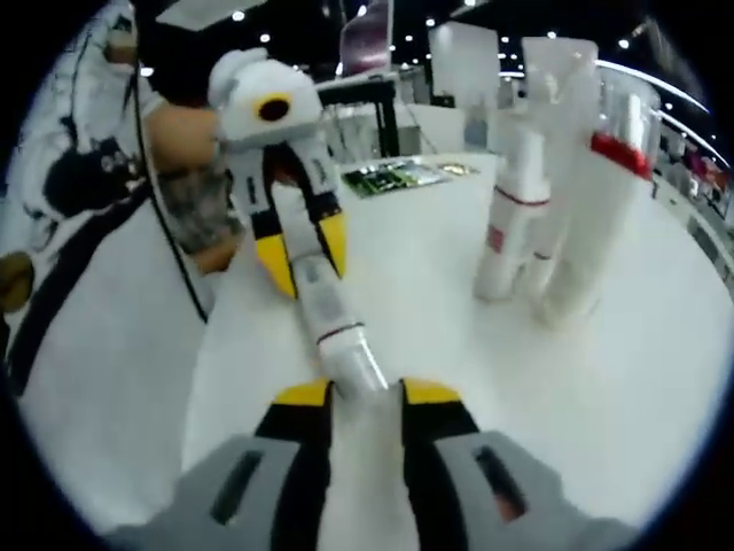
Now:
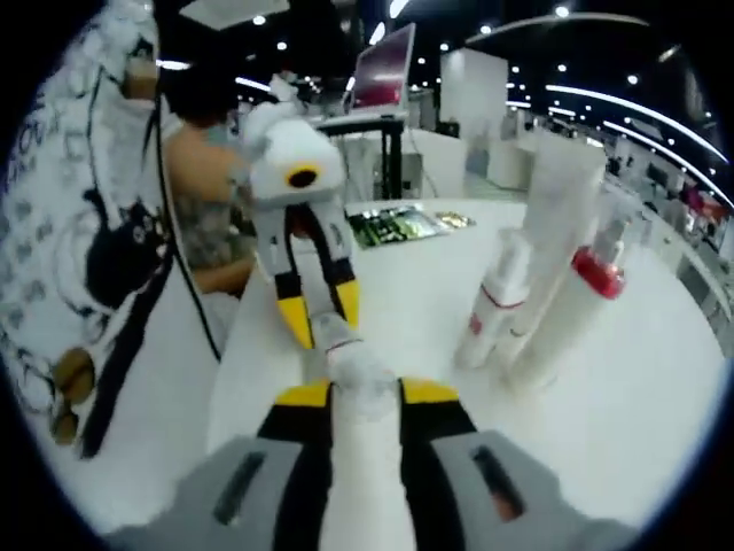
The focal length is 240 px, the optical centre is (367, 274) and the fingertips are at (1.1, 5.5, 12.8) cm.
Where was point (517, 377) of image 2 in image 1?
[551, 308]
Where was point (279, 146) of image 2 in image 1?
[247, 82]
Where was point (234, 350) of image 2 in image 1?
[221, 310]
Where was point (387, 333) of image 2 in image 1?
[389, 274]
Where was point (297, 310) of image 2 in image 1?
[276, 250]
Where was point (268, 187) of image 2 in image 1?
[240, 125]
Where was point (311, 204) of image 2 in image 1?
[290, 143]
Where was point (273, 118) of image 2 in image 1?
[243, 61]
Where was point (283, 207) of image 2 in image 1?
[260, 148]
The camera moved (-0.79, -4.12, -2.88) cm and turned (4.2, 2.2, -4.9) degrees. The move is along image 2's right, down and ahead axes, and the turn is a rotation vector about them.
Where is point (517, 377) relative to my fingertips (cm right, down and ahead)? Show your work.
In image 1: (551, 308)
Lens distortion: too large to triangulate
Estimated depth: about 15.3 cm
Right of the camera: about 12.1 cm
Down from the camera: about 8.4 cm
Offset = (right, down, depth) - fingertips = (12.1, 8.4, 15.3) - (1.1, 5.5, 12.8) = (11.0, 2.9, 2.5) cm
Would the fingertips close on that exact spot? no
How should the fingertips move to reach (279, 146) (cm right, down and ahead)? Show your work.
In image 1: (247, 82)
Lens distortion: too large to triangulate
Estimated depth: about 14.9 cm
Right of the camera: about -6.4 cm
Down from the camera: about -9.3 cm
Offset = (right, down, depth) - fingertips = (-6.4, -9.3, 14.9) - (1.1, 5.5, 12.8) = (-7.5, -14.8, 2.1) cm
Would the fingertips close on that exact spot? no
